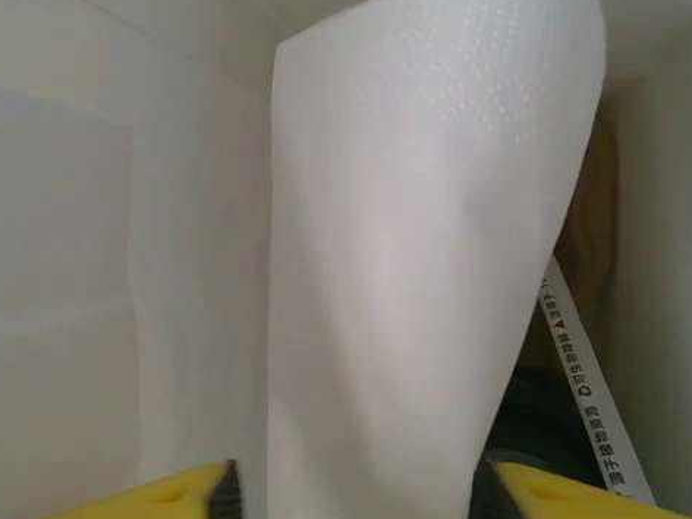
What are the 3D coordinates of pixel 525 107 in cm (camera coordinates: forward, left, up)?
(8.4, -2.6, 2.2)

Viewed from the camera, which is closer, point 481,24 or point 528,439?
point 481,24

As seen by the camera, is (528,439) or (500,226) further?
(528,439)

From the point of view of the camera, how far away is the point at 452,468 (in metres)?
0.09

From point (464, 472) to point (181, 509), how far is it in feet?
0.14

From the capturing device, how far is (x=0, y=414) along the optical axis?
70 mm

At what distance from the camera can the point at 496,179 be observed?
0.271ft

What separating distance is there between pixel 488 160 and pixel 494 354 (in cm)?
2.8

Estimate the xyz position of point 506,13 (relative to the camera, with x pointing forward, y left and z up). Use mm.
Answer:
(87, -24, 37)

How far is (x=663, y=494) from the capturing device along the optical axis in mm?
177

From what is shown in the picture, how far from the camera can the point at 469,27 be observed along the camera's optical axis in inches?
3.48

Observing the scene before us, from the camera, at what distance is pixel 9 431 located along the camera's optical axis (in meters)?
0.07

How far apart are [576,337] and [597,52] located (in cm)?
13.4

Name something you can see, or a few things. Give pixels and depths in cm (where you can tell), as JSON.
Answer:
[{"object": "paper bag", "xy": [19, 289]}, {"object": "takeout coffee", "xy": [540, 414], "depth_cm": 18.1}, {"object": "white napkin", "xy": [415, 289], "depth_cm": 8.2}, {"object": "limp napkin", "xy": [430, 216], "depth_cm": 8.2}]

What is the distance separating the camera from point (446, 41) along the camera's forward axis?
90 mm

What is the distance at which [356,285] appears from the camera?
0.285ft

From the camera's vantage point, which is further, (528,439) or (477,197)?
(528,439)

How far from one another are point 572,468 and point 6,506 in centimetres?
15.5
